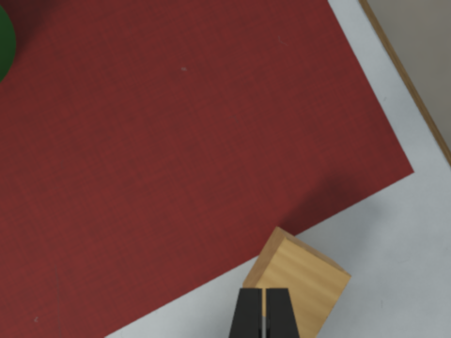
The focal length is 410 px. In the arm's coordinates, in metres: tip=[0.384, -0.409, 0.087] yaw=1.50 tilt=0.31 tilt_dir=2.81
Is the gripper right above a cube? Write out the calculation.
Cube: at (302, 279)
Spot straight below the gripper: (249, 257)
Gap right in the image ≈ 0.020 m
Gap up in the image ≈ -0.003 m
Image right, in the arm's axes = (cos(yaw), sin(yaw)) = (cos(1.50), sin(1.50)) = (0.071, 0.997)
Image up, in the arm's axes = (-sin(yaw), cos(yaw)) = (-0.997, 0.071)
Move = gap right · image right + gap up · image up = 0.020 · (0.071, 0.997) + (-0.003) · (-0.997, 0.071) = (0.004, 0.020) m
New position = tip + move = (0.384, -0.409) + (0.004, 0.020) = (0.388, -0.389) m
Distance to move = √(0.004² + 0.020²) = 0.02040 m
Lined up (within 0.02 m)? 0.02040 ≥ 0.02, so no
